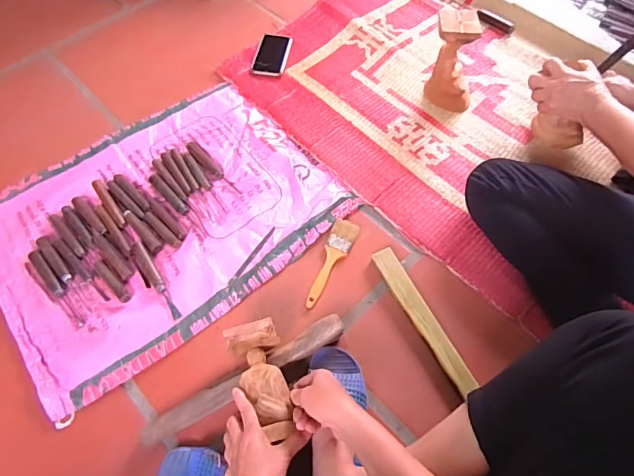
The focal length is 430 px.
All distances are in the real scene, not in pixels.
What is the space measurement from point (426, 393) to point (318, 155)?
506 millimetres

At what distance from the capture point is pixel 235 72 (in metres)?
1.028

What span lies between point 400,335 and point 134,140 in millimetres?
685

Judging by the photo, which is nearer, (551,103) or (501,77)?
(551,103)

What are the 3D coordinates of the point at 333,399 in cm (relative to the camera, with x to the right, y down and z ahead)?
(2.0, 19.5, 52.0)

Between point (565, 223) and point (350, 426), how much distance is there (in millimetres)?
449

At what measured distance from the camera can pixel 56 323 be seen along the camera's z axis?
28.38 inches

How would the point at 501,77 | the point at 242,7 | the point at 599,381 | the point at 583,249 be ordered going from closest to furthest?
1. the point at 599,381
2. the point at 583,249
3. the point at 501,77
4. the point at 242,7

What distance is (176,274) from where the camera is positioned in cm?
77.4

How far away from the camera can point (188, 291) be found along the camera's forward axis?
0.757 m

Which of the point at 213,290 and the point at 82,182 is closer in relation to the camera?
the point at 213,290

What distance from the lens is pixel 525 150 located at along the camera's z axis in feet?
3.004

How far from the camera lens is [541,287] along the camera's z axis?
2.273 ft

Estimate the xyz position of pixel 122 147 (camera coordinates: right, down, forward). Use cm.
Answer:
(-41.9, -19.5, 92.7)

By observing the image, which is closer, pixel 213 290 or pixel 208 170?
pixel 213 290

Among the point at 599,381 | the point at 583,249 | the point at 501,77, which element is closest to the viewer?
the point at 599,381

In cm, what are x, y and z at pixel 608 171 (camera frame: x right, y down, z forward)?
(59.0, -13.5, 87.3)

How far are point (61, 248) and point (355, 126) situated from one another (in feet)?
2.071

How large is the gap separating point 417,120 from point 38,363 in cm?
84.7

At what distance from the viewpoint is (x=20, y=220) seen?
0.822 meters

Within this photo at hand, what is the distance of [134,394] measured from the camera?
0.675 m

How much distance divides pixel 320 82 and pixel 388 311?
0.570m

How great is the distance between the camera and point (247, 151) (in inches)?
35.70
